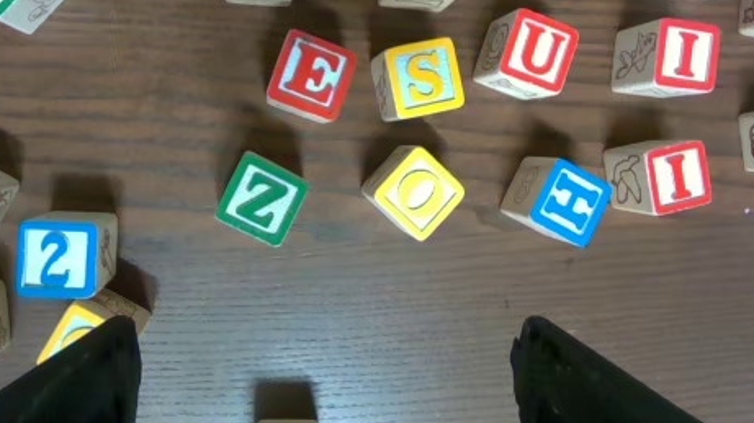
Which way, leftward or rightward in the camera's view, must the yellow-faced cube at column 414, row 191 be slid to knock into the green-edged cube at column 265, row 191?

Leftward.

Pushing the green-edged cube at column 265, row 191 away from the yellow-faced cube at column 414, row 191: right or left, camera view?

Left.

